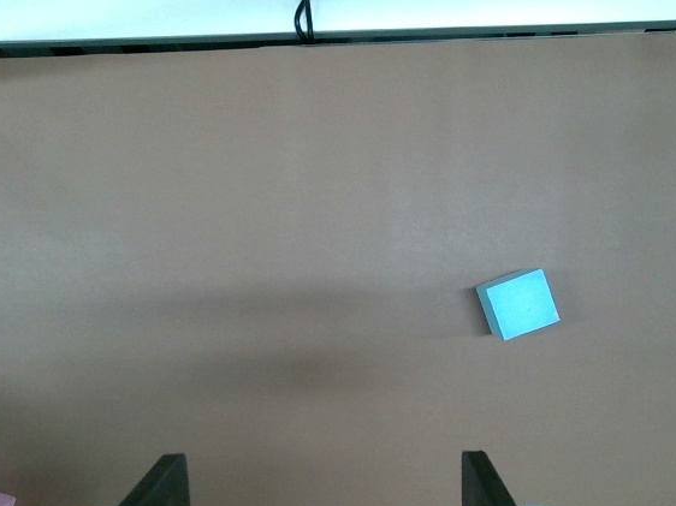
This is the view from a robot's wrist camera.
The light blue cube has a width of 7 cm.
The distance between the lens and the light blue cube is 48 cm.
